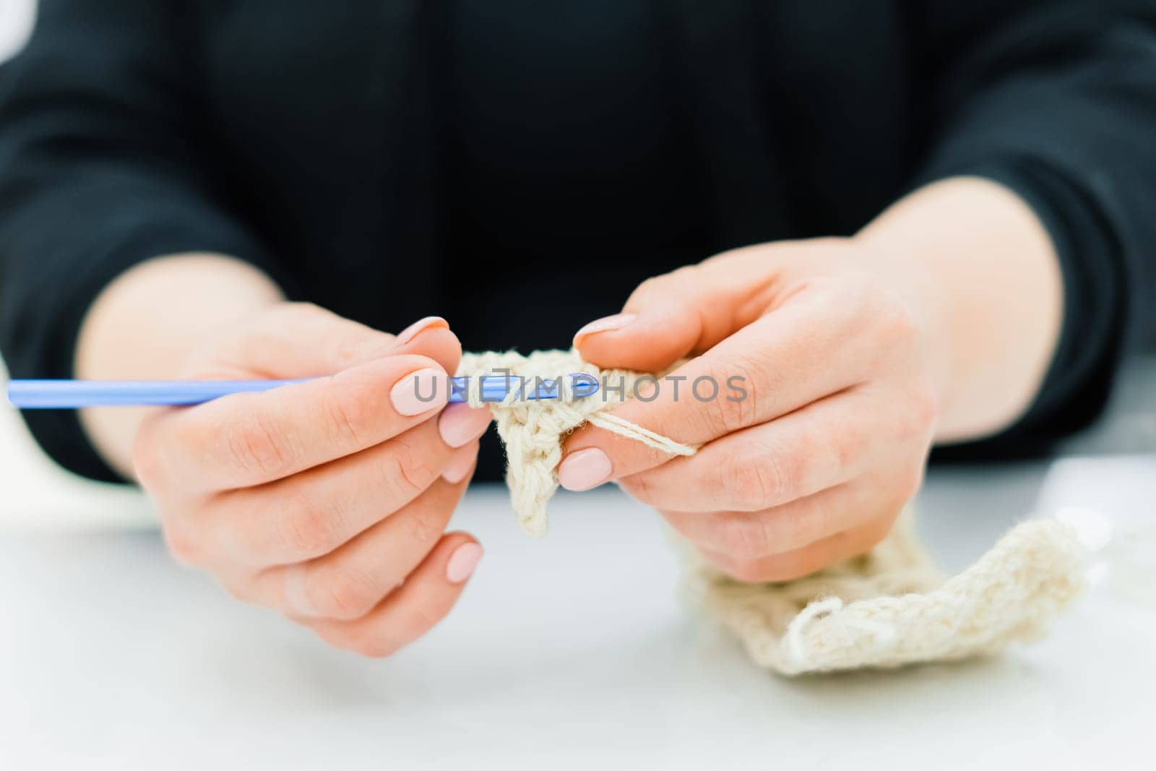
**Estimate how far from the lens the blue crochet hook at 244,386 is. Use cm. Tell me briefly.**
The z-distance from the camera to the blue crochet hook at 244,386 is 27.4 cm.

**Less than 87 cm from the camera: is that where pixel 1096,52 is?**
yes

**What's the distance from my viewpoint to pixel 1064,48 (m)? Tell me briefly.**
In this image, the depth of pixel 1064,48 is roughly 0.402 m.

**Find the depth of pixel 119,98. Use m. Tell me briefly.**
The distance between the lens and pixel 119,98 is 0.409 m.

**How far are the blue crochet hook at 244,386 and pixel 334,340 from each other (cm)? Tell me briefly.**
As the crow flies, the blue crochet hook at 244,386 to pixel 334,340 is 2.5 cm.

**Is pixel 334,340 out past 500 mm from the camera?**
no

